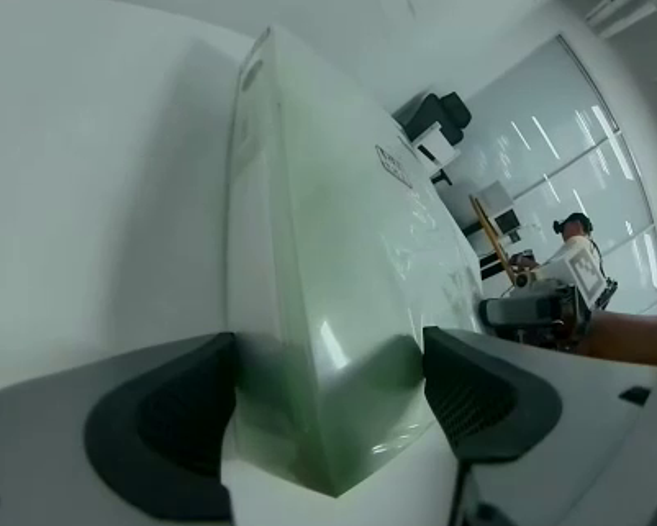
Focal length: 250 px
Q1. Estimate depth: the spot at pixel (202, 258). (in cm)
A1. Roughly 11.9 centimeters.

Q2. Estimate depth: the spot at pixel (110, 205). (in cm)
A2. Roughly 9.1 centimeters.

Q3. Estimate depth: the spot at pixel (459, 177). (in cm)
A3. Roughly 220.1 centimeters.

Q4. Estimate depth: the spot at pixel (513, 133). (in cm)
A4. Roughly 176.3 centimeters.

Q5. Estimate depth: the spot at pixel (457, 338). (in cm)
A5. Roughly 7.9 centimeters.

